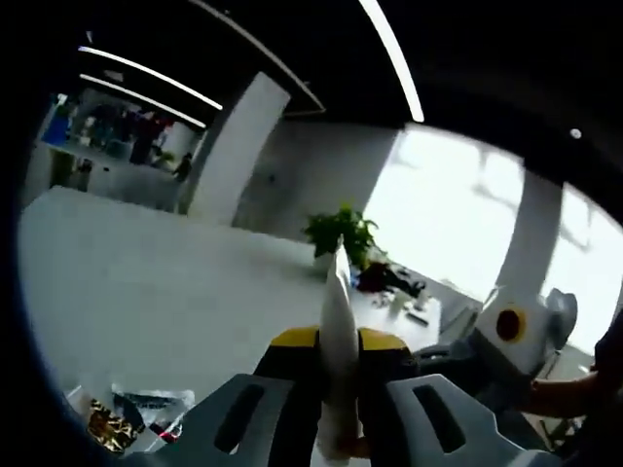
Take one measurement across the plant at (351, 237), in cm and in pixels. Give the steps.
Actual size ≈ 33.5 cm
Endpoints: (307, 225), (375, 244)
Apparent size = sqrt((375 - 307)^2 + (244 - 225)^2) = 71 px
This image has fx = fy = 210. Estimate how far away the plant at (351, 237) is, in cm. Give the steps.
Depth = focal length * actual size / apparent size = 210 * 33.5 / 71 = 99.1 cm
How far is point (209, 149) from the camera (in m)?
2.05
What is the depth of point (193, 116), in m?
3.37
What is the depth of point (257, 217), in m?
3.04
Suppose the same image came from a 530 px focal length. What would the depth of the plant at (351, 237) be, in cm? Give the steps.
Depth = focal length * actual size / apparent size = 530 * 33.5 / 71 = 250.1 cm
